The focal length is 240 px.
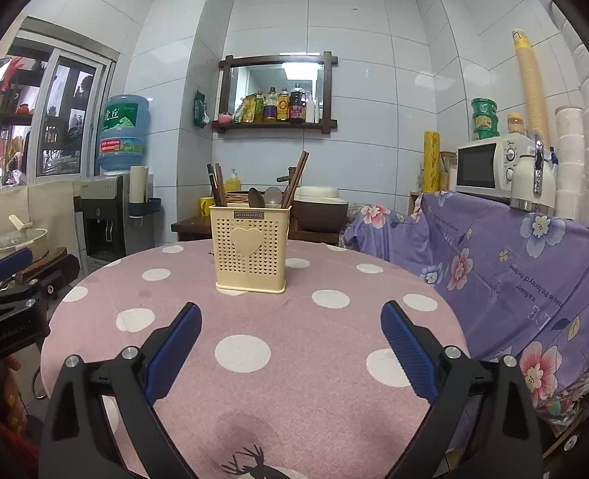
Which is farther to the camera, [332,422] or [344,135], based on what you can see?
[344,135]

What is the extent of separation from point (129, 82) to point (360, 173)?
62.20 inches

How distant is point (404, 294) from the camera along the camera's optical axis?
0.427 m

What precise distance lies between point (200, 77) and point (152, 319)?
4.439ft

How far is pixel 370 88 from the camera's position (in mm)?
1214

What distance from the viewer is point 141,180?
857mm

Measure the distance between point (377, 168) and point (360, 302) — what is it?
3.782 feet

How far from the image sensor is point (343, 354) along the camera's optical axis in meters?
0.264

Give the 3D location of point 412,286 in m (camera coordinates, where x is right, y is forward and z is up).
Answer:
(0.257, 0.460, -0.102)

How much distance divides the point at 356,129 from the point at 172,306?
136.1 centimetres

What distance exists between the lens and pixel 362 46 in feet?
3.720

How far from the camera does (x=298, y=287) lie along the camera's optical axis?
456mm

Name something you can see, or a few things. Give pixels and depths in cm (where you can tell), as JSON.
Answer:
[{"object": "microwave", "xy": [486, 167], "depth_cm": 68.7}, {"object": "spoons", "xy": [275, 196], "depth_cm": 44.3}, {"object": "purple flowered cloth", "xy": [521, 258]}, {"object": "chopsticks", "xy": [296, 178], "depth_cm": 43.1}, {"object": "holder", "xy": [249, 248], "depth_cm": 40.4}, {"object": "white kettle", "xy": [532, 186]}]

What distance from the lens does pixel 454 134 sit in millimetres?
1031

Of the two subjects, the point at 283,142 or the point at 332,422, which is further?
the point at 283,142

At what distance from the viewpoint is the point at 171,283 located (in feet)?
1.391

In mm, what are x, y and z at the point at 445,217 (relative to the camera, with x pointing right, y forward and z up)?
(677, 898, 97)

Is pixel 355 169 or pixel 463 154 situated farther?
pixel 355 169
